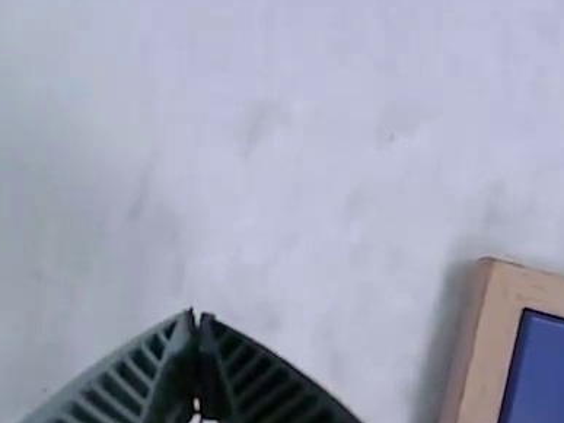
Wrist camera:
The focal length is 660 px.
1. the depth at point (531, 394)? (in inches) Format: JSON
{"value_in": 6.0}
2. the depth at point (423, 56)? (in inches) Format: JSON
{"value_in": 6.5}
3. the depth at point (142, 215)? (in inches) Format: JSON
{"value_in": 6.1}
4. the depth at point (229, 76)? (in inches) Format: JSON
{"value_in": 6.3}
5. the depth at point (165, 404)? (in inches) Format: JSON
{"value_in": 4.1}
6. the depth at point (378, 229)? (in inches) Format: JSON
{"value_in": 6.4}
